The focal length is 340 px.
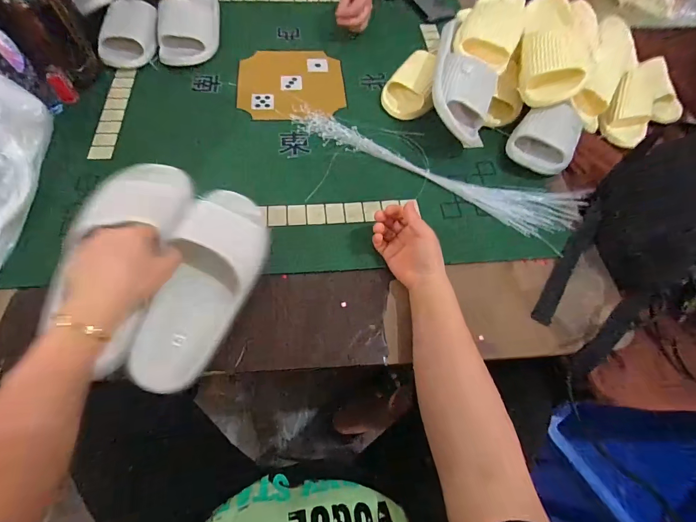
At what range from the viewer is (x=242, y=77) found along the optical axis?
0.700m

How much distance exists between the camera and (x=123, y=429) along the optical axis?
1.533ft

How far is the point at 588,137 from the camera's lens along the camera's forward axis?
26.80 inches

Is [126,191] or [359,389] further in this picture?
[359,389]

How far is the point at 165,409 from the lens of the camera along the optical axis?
0.498 m

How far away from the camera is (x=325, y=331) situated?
0.465m

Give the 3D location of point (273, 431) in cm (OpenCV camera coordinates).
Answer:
(-18.8, 42.4, 85.4)

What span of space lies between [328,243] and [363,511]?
13.37 inches

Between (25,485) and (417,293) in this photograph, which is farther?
(417,293)

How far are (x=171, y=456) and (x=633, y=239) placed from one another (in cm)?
75.1

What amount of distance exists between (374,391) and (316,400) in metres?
0.156

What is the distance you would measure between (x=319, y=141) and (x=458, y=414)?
0.483m

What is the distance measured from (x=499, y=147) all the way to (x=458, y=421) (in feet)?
1.533

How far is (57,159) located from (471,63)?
712 millimetres

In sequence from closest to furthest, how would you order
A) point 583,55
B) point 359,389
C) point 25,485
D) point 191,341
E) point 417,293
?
1. point 25,485
2. point 191,341
3. point 417,293
4. point 583,55
5. point 359,389

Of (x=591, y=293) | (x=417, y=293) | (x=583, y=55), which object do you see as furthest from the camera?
(x=583, y=55)

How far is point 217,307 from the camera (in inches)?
16.13

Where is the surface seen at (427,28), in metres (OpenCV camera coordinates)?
(0.184, -0.542, 0.799)

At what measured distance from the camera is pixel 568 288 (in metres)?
0.514

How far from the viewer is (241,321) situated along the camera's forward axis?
0.452 m

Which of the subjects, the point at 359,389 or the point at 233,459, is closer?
the point at 233,459

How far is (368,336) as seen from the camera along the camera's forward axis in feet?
1.519

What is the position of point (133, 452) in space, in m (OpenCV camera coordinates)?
(-0.296, 0.264, 0.464)
